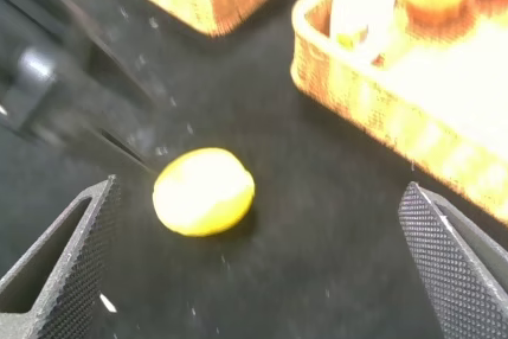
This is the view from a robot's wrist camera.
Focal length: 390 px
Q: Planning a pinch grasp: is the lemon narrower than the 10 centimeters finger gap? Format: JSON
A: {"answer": true}
